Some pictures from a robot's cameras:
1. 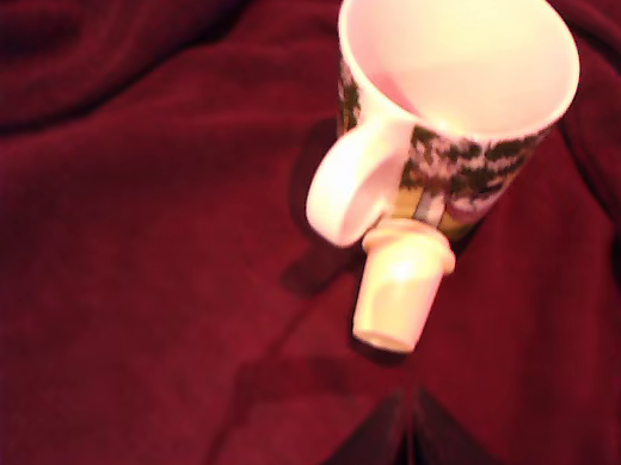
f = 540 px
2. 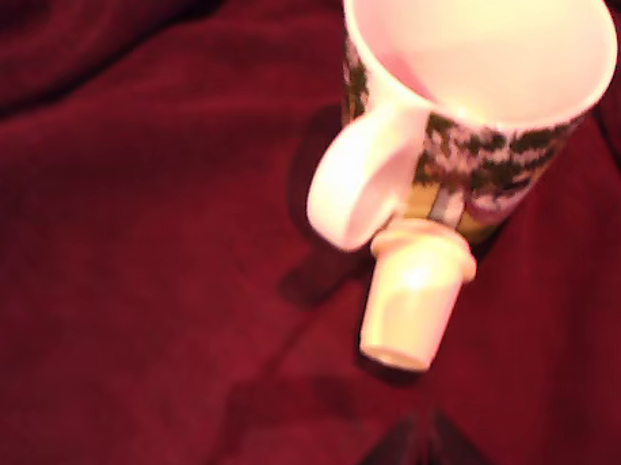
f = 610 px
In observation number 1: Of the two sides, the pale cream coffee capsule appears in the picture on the right.
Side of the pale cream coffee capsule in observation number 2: right.
